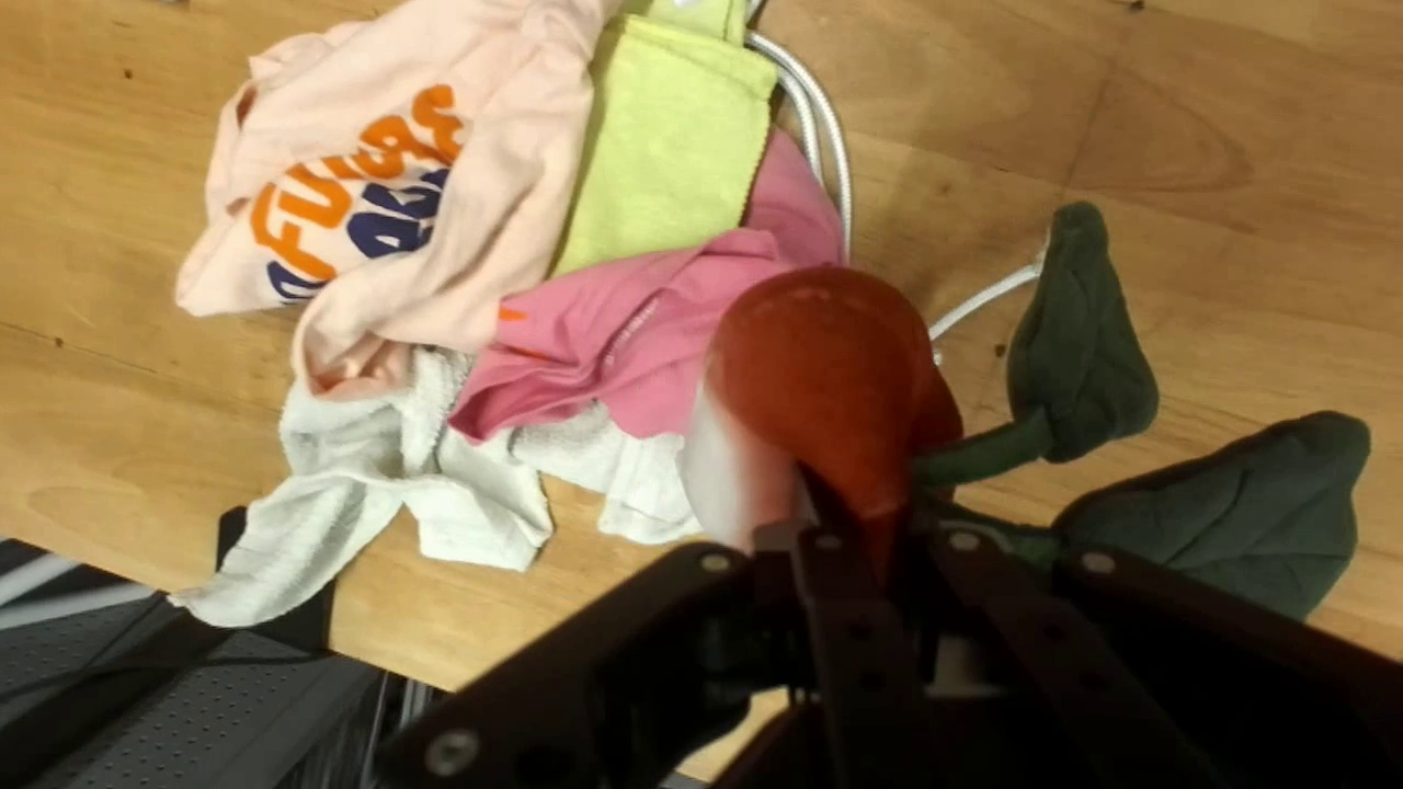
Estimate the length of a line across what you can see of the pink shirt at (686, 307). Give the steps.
Physical span ≈ 18.9 cm
Edges: (474, 439), (836, 215)
Apparent span = sqrt((836 - 474)^2 + (439 - 215)^2) = 426 px
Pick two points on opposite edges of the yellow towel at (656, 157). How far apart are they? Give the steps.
Physical span ≈ 7.2 cm
Edges: (585, 144), (753, 176)
Apparent span = sqrt((753 - 585)^2 + (176 - 144)^2) = 171 px
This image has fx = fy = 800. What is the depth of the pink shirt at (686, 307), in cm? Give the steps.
Depth = focal length * physical span / apparent span = 800 * 18.9 / 426 = 35.5 cm
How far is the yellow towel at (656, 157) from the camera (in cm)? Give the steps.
Depth = focal length * physical span / apparent span = 800 * 7.2 / 171 = 33.7 cm
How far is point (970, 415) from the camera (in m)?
0.40
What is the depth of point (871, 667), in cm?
9.1
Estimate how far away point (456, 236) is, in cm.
32.8
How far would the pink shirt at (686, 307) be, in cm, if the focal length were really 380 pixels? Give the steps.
Depth = focal length * physical span / apparent span = 380 * 18.9 / 426 = 16.9 cm
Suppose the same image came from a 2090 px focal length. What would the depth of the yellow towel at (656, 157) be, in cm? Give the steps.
Depth = focal length * physical span / apparent span = 2090 * 7.2 / 171 = 88.0 cm
